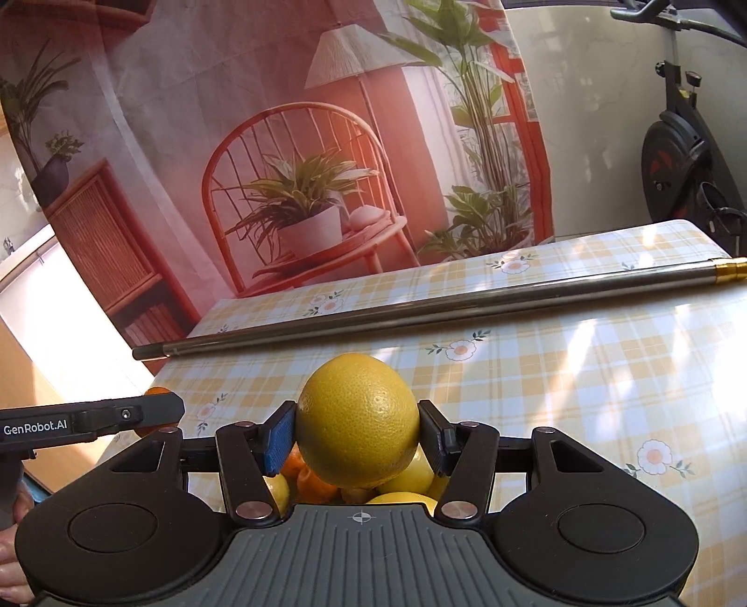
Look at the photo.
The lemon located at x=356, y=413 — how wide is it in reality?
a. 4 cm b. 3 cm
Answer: a
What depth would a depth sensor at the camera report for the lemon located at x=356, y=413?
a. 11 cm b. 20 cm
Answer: a
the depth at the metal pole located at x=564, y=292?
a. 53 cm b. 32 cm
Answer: b
